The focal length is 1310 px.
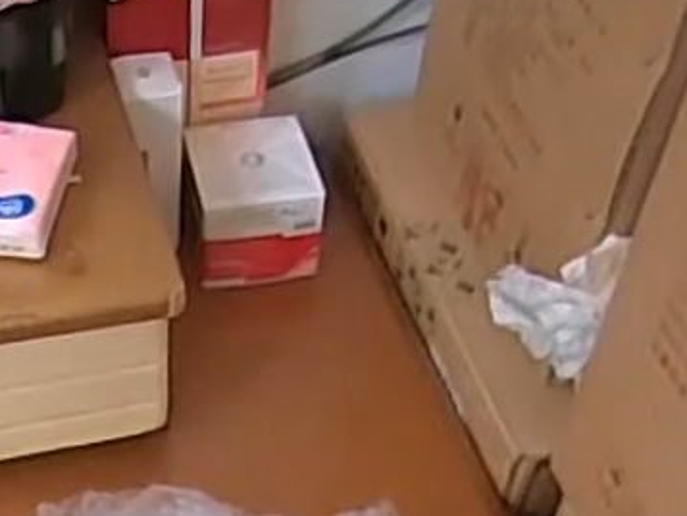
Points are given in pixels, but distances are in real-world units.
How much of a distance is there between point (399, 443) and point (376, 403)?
0.103 feet

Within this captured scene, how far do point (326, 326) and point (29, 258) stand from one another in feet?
0.89

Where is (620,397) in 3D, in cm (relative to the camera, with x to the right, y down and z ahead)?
(11.8, 6.1, 61.2)

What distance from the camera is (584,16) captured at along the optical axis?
612mm

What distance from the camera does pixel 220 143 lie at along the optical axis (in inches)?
30.23

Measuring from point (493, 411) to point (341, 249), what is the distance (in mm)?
162

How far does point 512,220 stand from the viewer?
720 millimetres

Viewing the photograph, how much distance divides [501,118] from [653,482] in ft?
0.69

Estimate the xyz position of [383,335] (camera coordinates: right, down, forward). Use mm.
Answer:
(21, 46, 796)

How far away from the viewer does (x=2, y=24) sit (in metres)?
0.62

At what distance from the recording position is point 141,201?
2.060 feet

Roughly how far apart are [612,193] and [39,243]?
0.26 meters

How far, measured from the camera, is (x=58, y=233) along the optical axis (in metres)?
0.60

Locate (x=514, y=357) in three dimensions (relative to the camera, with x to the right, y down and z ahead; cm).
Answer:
(8.6, 5.1, 71.7)

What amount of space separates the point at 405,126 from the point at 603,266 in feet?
0.73

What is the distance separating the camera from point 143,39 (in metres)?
0.72

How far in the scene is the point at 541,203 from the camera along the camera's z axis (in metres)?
0.69

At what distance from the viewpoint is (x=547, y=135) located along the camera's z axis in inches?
26.08
